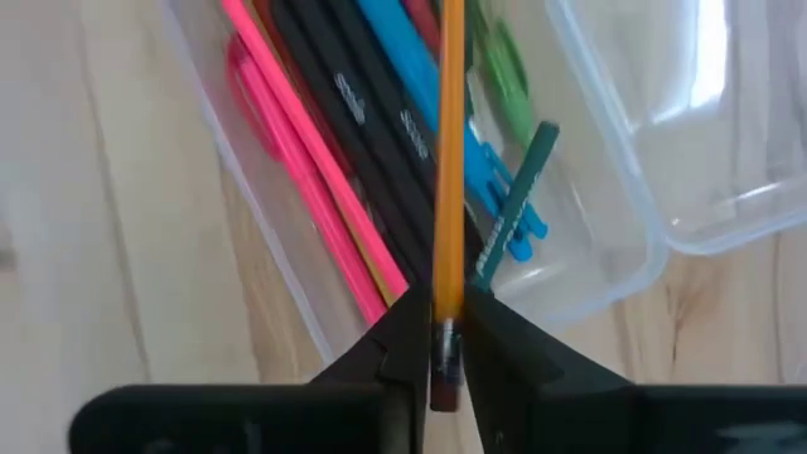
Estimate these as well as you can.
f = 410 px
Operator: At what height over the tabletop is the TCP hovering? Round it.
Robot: 7 centimeters
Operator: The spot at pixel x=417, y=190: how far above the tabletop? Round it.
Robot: 2 centimeters
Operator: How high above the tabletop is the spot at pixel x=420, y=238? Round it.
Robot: 2 centimeters
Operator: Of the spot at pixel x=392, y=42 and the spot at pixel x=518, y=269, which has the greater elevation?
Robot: the spot at pixel x=392, y=42
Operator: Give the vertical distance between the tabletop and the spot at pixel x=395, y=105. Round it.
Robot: 2 centimeters
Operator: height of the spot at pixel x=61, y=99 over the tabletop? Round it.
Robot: 0 centimeters
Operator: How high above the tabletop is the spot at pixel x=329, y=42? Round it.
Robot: 2 centimeters
